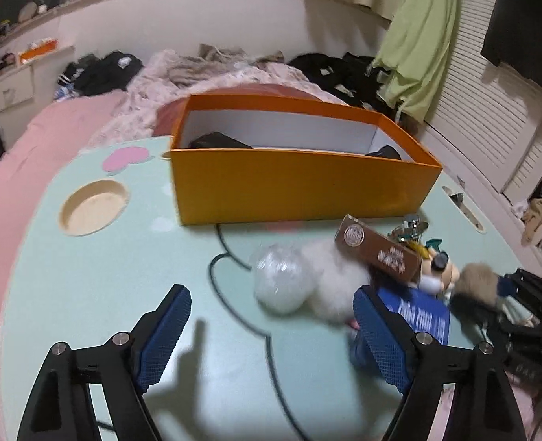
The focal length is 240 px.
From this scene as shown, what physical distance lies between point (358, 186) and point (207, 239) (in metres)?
0.121

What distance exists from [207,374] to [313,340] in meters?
0.065

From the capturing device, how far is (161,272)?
0.481 ft

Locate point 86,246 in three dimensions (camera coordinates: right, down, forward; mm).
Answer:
(-143, 19, 147)

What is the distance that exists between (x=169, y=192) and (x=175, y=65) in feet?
3.207

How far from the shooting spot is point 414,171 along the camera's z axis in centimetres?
17.8

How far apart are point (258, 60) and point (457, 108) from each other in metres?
0.955

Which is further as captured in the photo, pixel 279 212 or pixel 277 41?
pixel 277 41

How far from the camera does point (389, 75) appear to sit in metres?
0.954

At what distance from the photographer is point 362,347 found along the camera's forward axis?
11.5 cm

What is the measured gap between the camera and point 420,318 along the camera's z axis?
0.123m

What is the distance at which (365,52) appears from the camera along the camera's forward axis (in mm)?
1135

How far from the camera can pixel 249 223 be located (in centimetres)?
18.9

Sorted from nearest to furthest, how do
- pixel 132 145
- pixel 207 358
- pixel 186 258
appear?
pixel 207 358 < pixel 186 258 < pixel 132 145

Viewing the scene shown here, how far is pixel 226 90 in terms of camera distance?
0.349 meters

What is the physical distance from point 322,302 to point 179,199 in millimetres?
112

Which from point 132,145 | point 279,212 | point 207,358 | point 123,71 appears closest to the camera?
point 207,358

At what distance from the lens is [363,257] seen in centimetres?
13.7

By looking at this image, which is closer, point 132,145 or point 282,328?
point 282,328

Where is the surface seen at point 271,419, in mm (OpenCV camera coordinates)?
(1, 102, 94)

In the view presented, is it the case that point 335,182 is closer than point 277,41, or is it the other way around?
point 335,182

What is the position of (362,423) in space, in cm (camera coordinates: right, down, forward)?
(5.2, 11.3, 9.3)

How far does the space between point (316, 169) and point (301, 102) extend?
0.420 ft
